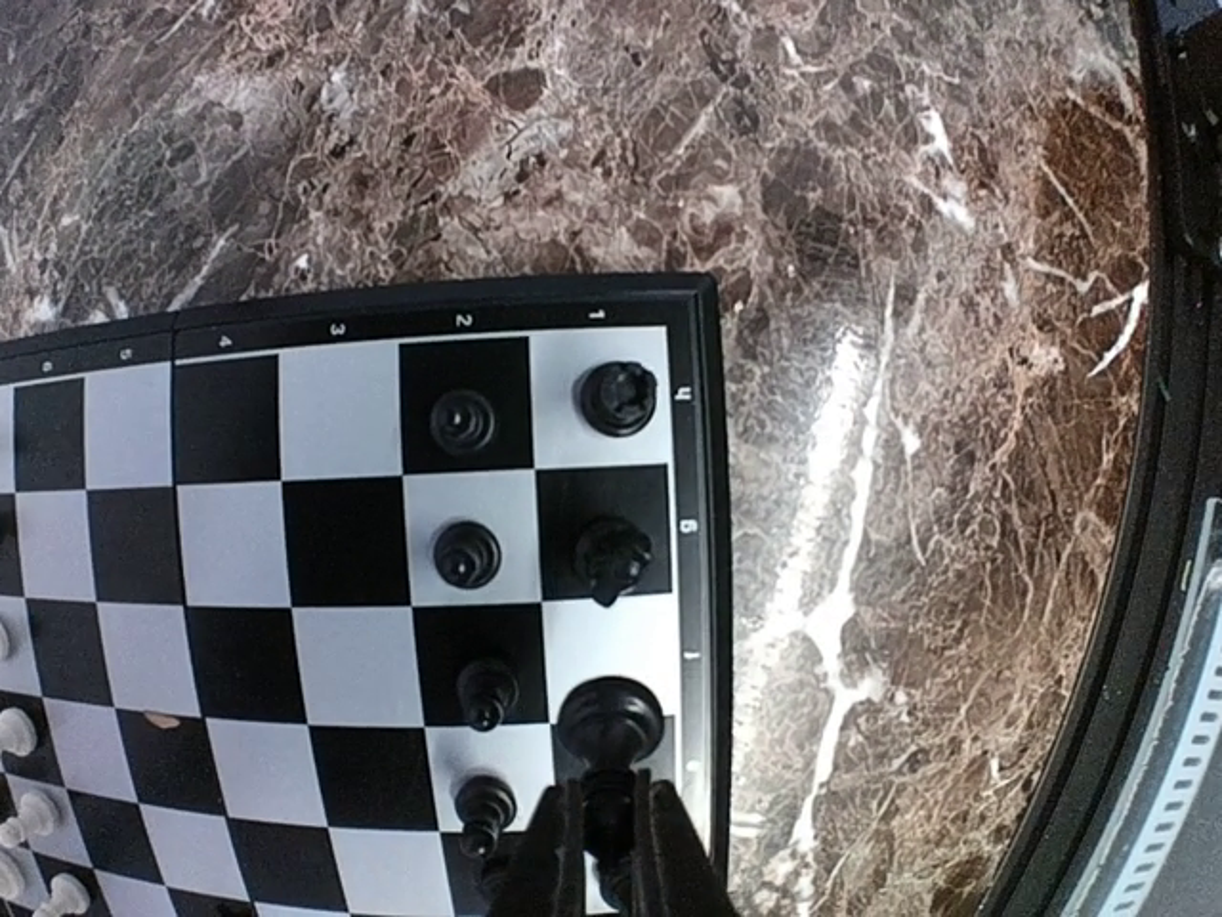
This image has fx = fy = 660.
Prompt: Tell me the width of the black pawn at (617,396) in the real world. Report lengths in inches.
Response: Around 0.7 in

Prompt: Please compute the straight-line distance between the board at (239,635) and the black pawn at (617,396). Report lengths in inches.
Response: Around 4.5 in

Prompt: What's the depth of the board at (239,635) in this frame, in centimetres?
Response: Around 14.8 cm

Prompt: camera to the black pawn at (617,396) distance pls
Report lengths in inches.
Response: Around 5.7 in

